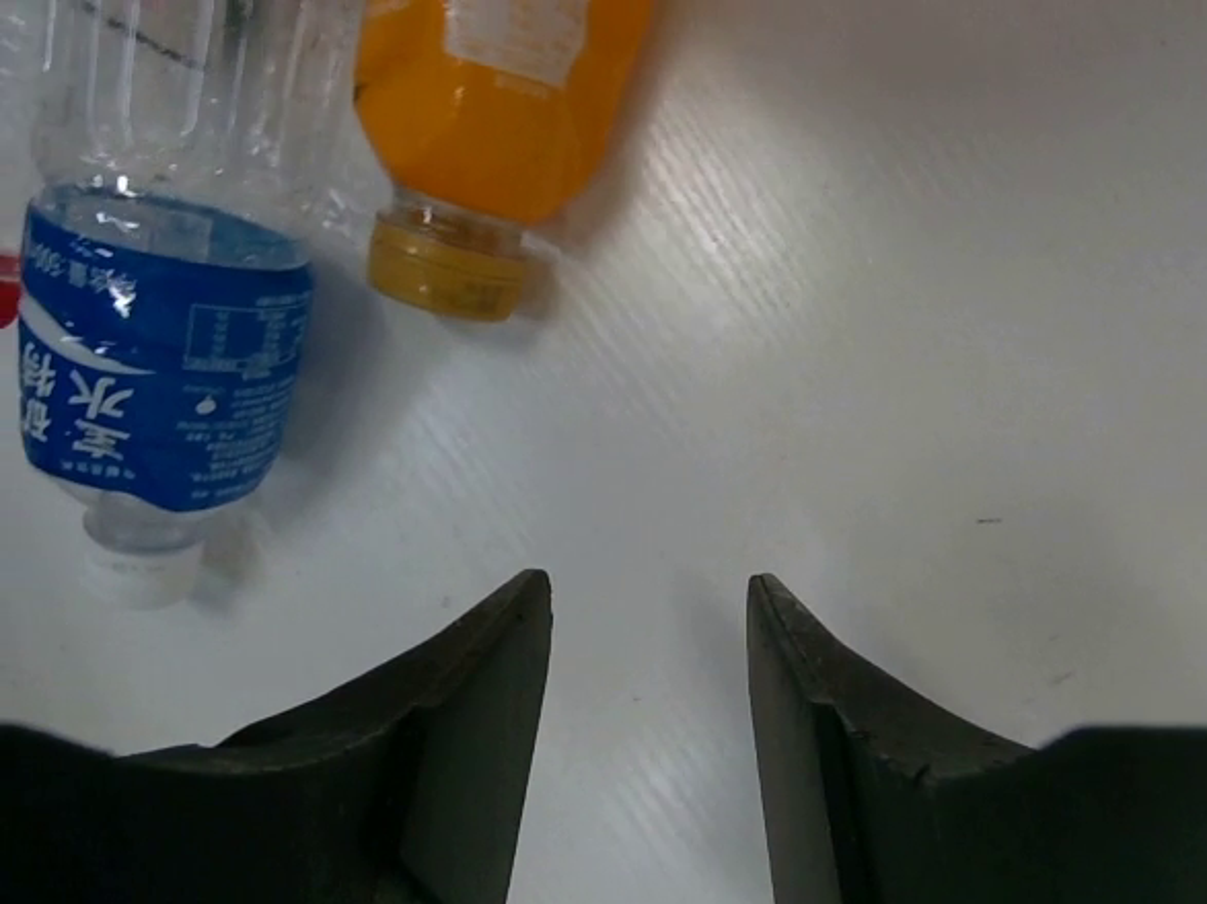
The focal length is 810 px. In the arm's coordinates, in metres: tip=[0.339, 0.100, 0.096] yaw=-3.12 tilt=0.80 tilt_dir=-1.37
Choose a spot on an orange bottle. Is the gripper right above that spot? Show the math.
Orange bottle: pixel (486, 97)
Spot straight below the gripper: (710, 530)
Offset right in the picture: about -0.042 m
Offset up in the picture: about 0.102 m
Picture right, in the arm's axes = (cos(yaw), sin(yaw)) = (cos(-3.12), sin(-3.12)) = (-1.000, -0.022)
Picture up, in the arm's axes = (-sin(yaw), cos(yaw)) = (0.022, -1.000)
Move = offset right * picture right + offset up * picture up = -0.042 * (-1.000, -0.022) + 0.102 * (0.022, -1.000) = (0.044, -0.101) m
New position = tip + move = (0.339, 0.100) + (0.044, -0.101) = (0.383, -0.001) m
Length of the move = sqrt(0.044^2 + (-0.101)^2) = 0.110 m
Lined up (within 0.02 m)? 0.110 >= 0.02, so no
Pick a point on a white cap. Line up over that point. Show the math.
White cap: pixel (138, 580)
Spot straight below the gripper: (710, 530)
Offset right in the picture: about -0.164 m
Offset up in the picture: about -0.015 m
Picture right, in the arm's axes = (cos(yaw), sin(yaw)) = (cos(-3.12), sin(-3.12)) = (-1.000, -0.022)
Picture up, in the arm's axes = (-sin(yaw), cos(yaw)) = (0.022, -1.000)
Move = offset right * picture right + offset up * picture up = -0.164 * (-1.000, -0.022) + (-0.015) * (0.022, -1.000) = (0.164, 0.019) m
New position = tip + move = (0.339, 0.100) + (0.164, 0.019) = (0.503, 0.119) m
Length of the move = sqrt(0.164^2 + 0.019^2) = 0.165 m
Lined up already (within 0.02 m)? 0.165 >= 0.02, so no
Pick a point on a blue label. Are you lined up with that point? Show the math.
Blue label: pixel (157, 360)
Spot straight below the gripper: (710, 530)
Offset right in the picture: about -0.125 m
Offset up in the picture: about 0.046 m
Picture right, in the arm's axes = (cos(yaw), sin(yaw)) = (cos(-3.12), sin(-3.12)) = (-1.000, -0.022)
Picture up, in the arm's axes = (-sin(yaw), cos(yaw)) = (0.022, -1.000)
Move = offset right * picture right + offset up * picture up = -0.125 * (-1.000, -0.022) + 0.046 * (0.022, -1.000) = (0.126, -0.043) m
New position = tip + move = (0.339, 0.100) + (0.126, -0.043) = (0.465, 0.057) m
Length of the move = sqrt(0.126^2 + (-0.043)^2) = 0.133 m
Lined up (within 0.02 m)? 0.133 >= 0.02, so no
